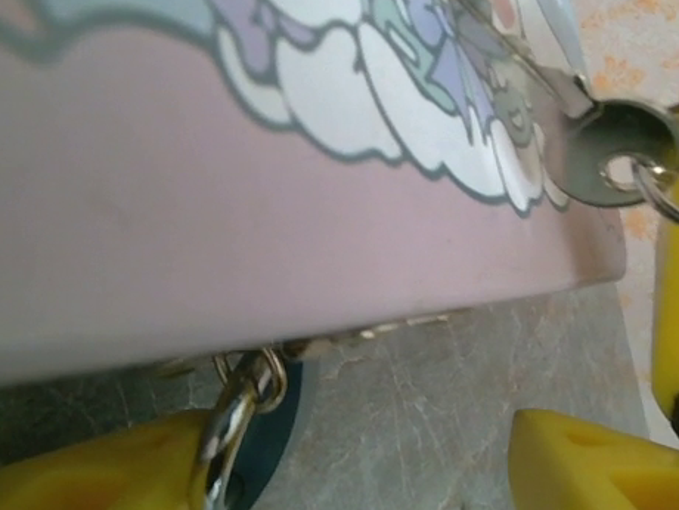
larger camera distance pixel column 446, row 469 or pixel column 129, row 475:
pixel column 446, row 469
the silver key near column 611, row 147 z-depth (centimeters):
7
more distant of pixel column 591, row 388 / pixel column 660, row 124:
pixel column 591, row 388
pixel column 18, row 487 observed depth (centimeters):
7
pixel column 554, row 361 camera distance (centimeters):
31
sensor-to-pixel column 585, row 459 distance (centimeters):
7
